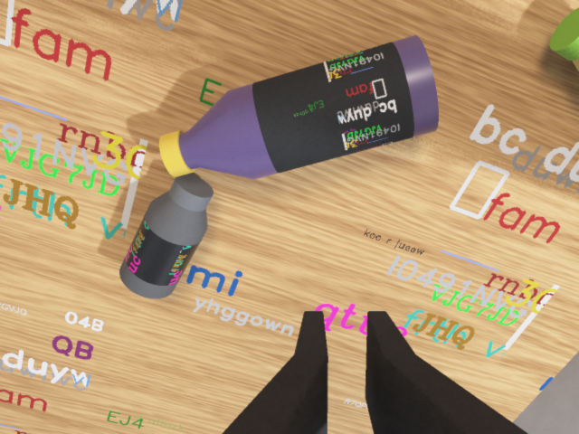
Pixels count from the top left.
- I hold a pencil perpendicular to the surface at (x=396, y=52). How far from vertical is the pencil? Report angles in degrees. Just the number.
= 62
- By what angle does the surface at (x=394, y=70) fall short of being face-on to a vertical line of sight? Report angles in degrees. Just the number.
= 39
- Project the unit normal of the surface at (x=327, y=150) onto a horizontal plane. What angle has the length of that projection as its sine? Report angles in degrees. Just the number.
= 34
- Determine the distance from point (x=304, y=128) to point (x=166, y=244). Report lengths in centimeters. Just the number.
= 13.6
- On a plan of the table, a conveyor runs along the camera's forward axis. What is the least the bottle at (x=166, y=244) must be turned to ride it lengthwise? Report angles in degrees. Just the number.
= 29
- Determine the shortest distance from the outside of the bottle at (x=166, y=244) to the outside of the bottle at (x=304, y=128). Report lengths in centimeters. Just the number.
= 0.5
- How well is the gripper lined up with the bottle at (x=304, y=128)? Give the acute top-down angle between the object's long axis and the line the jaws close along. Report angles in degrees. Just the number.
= 15
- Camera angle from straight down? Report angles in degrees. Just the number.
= 28
